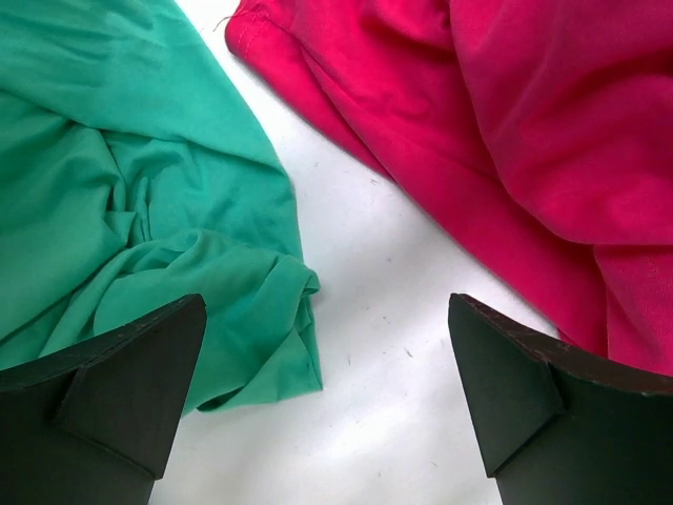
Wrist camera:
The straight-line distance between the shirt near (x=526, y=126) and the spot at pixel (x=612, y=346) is 4 inches.
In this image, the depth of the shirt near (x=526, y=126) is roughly 6 inches.
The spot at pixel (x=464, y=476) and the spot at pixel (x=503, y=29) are 7 inches apart.
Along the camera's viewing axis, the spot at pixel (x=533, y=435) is 3 inches out.
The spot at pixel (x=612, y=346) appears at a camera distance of 6 inches.
